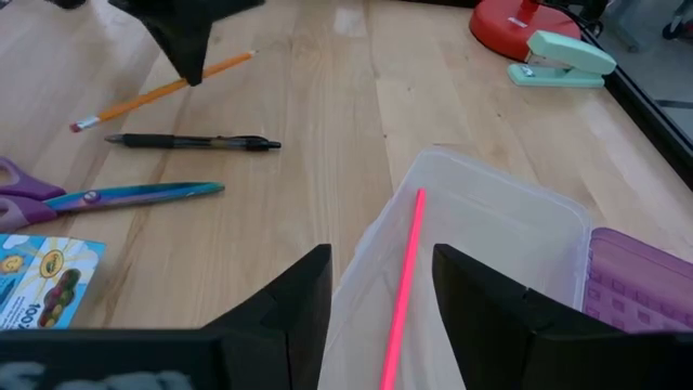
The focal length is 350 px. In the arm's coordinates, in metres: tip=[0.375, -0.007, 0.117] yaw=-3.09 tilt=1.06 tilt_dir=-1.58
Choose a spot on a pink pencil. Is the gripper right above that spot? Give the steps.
Pink pencil: pixel (409, 255)
Where the gripper would land: (344, 366)
Gap right in the picture: about 0.047 m
Gap up in the picture: about 0.076 m
Picture right, in the arm's axes = (cos(yaw), sin(yaw)) = (cos(-3.09), sin(-3.09)) = (-0.999, -0.052)
Picture up, in the arm's axes = (-sin(yaw), cos(yaw)) = (0.052, -0.999)
Move = gap right * picture right + gap up * picture up = 0.047 * (-0.999, -0.052) + 0.076 * (0.052, -0.999) = (-0.043, -0.078) m
New position = tip + move = (0.375, -0.007) + (-0.043, -0.078) = (0.332, -0.085) m
Length of the move = sqrt((-0.043)^2 + (-0.078)^2) = 0.089 m
Lined up (within 0.02 m)? 0.089 >= 0.02, so no
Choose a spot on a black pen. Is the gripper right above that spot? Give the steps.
Black pen: pixel (159, 141)
Where the gripper would land: (344, 366)
Gap right in the picture: about -0.157 m
Gap up in the picture: about 0.166 m
Picture right, in the arm's axes = (cos(yaw), sin(yaw)) = (cos(-3.09), sin(-3.09)) = (-0.999, -0.052)
Picture up, in the arm's axes = (-sin(yaw), cos(yaw)) = (0.052, -0.999)
Move = gap right * picture right + gap up * picture up = -0.157 * (-0.999, -0.052) + 0.166 * (0.052, -0.999) = (0.165, -0.158) m
New position = tip + move = (0.375, -0.007) + (0.165, -0.158) = (0.540, -0.165) m
Length of the move = sqrt(0.165^2 + (-0.158)^2) = 0.228 m
Lined up (within 0.02 m)? 0.228 >= 0.02, so no
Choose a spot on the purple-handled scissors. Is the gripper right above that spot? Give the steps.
Purple-handled scissors: pixel (35, 200)
Where the gripper would land: (344, 366)
Gap right in the picture: about -0.216 m
Gap up in the picture: about 0.095 m
Picture right, in the arm's axes = (cos(yaw), sin(yaw)) = (cos(-3.09), sin(-3.09)) = (-0.999, -0.052)
Picture up, in the arm's axes = (-sin(yaw), cos(yaw)) = (0.052, -0.999)
Move = gap right * picture right + gap up * picture up = -0.216 * (-0.999, -0.052) + 0.095 * (0.052, -0.999) = (0.221, -0.084) m
New position = tip + move = (0.375, -0.007) + (0.221, -0.084) = (0.596, -0.091) m
Length of the move = sqrt(0.221^2 + (-0.084)^2) = 0.236 m
Lined up (within 0.02 m)? 0.236 >= 0.02, so no
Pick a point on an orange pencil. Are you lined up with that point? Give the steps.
Orange pencil: pixel (167, 90)
Where the gripper would land: (344, 366)
Gap right in the picture: about -0.168 m
Gap up in the picture: about 0.226 m
Picture right, in the arm's axes = (cos(yaw), sin(yaw)) = (cos(-3.09), sin(-3.09)) = (-0.999, -0.052)
Picture up, in the arm's axes = (-sin(yaw), cos(yaw)) = (0.052, -0.999)
Move = gap right * picture right + gap up * picture up = -0.168 * (-0.999, -0.052) + 0.226 * (0.052, -0.999) = (0.180, -0.217) m
New position = tip + move = (0.375, -0.007) + (0.180, -0.217) = (0.555, -0.224) m
Length of the move = sqrt(0.180^2 + (-0.217)^2) = 0.282 m
Lined up (within 0.02 m)? 0.282 >= 0.02, so no
